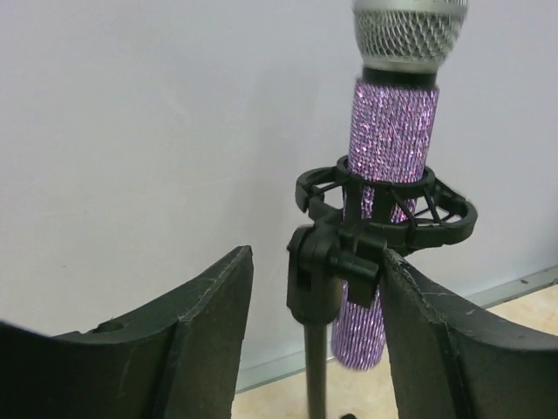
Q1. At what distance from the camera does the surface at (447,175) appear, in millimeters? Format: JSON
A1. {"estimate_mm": 383}

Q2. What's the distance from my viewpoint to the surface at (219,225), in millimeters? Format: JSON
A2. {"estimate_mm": 339}

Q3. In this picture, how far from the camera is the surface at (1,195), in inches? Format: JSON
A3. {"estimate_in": 10.8}

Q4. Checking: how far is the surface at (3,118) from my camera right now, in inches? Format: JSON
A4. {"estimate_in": 9.9}

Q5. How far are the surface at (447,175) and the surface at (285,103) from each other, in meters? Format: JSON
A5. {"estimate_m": 0.199}

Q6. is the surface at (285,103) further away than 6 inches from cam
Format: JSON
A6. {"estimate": true}

